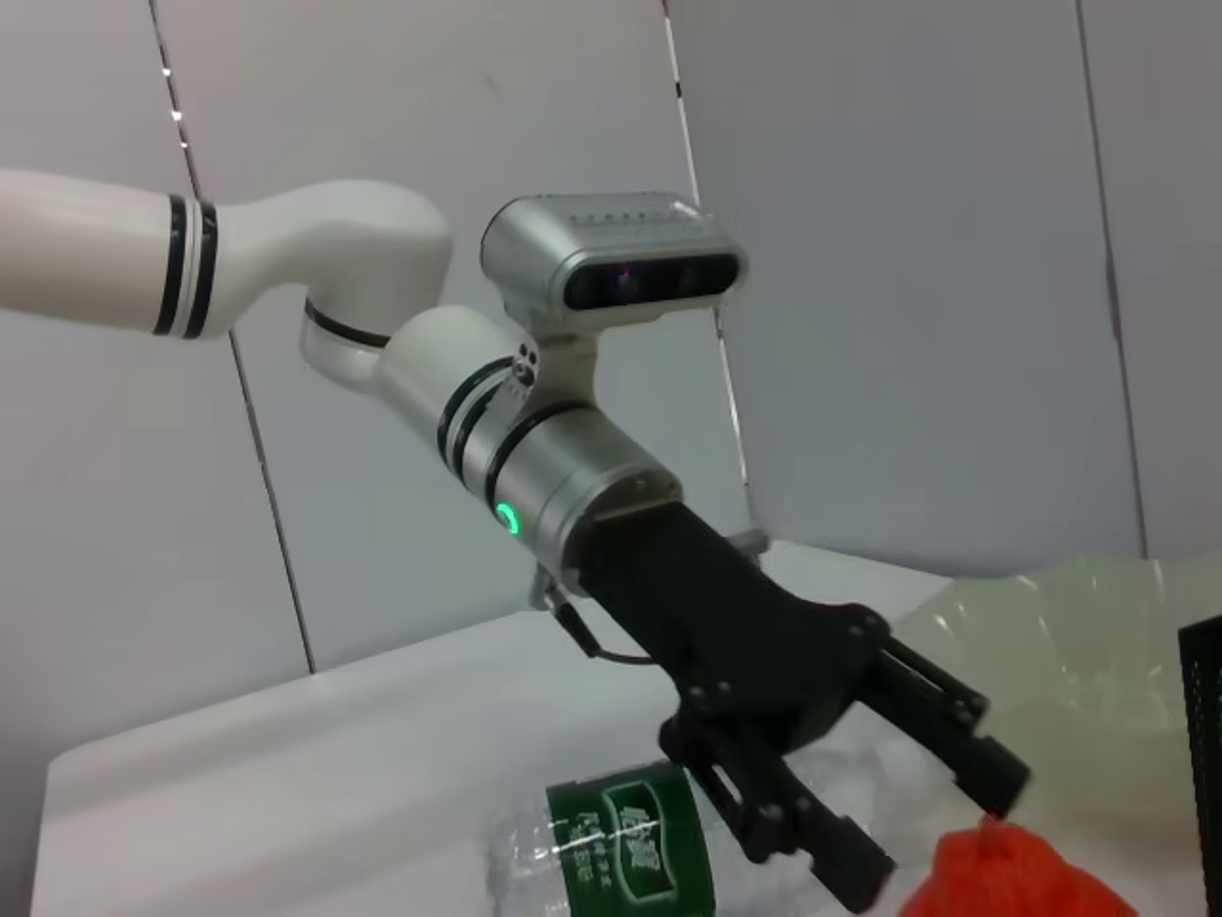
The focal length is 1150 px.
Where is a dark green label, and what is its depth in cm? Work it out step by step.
Position in the image: (631, 839)
Edge pixels: (563, 866), (700, 835)
Size in pixels = √((700 − 563)² + (866 − 835)²) = 140 px
True size ≈ 5.2 cm
Distance = focal length × true size ÷ size in pixels = 1150 × 5.2 ÷ 140 = 42.7 cm
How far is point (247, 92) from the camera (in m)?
0.85
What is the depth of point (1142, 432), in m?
0.66
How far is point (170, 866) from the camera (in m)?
0.60
